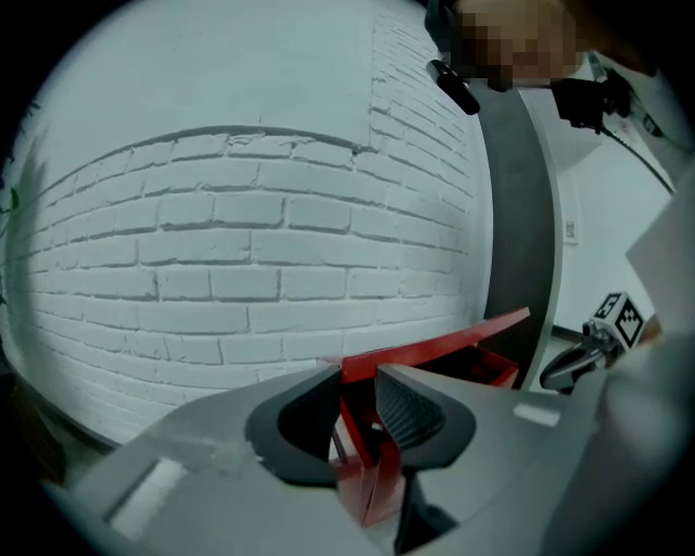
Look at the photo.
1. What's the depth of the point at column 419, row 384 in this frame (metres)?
0.072
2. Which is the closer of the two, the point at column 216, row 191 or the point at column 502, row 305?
point at column 216, row 191
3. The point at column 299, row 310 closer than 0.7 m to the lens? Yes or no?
yes
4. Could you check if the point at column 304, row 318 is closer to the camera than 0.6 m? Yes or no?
yes
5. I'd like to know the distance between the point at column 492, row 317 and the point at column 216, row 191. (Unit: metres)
0.767
